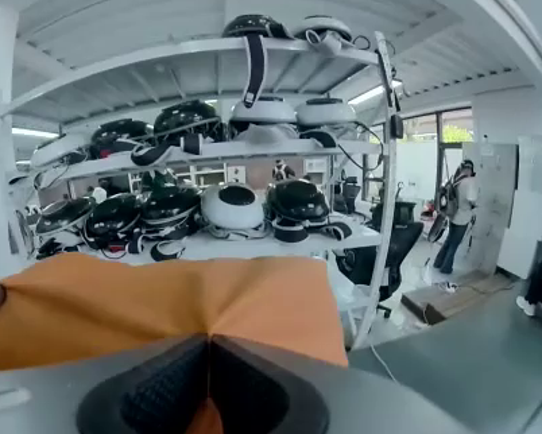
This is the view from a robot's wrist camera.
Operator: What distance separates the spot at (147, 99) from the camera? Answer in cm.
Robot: 104.9 centimetres.
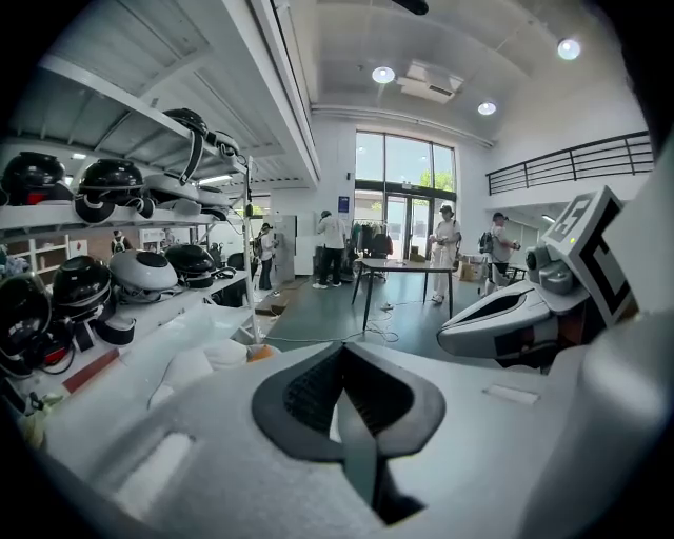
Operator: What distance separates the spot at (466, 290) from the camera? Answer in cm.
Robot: 301.2 centimetres.
